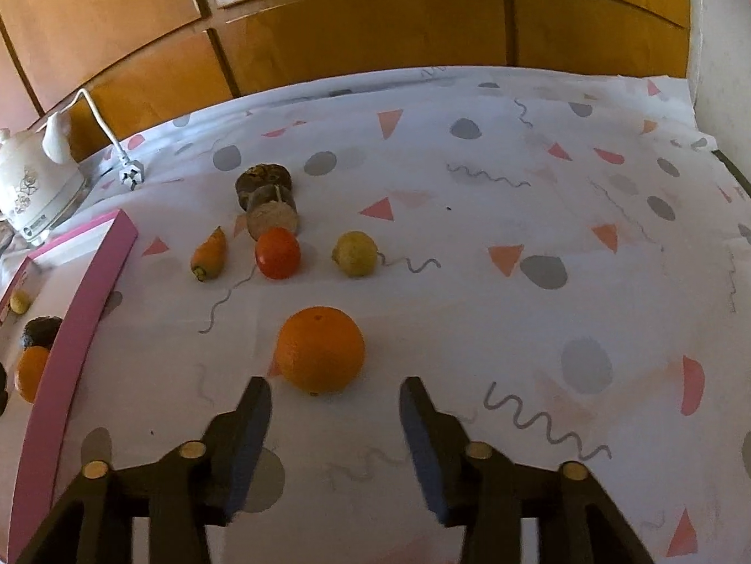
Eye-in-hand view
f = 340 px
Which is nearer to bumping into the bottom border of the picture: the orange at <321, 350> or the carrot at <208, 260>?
the orange
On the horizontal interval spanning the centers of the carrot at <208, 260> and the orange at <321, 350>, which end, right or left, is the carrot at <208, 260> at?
left
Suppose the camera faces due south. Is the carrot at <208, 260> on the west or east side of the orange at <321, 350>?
east
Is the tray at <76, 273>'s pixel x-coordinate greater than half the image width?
no
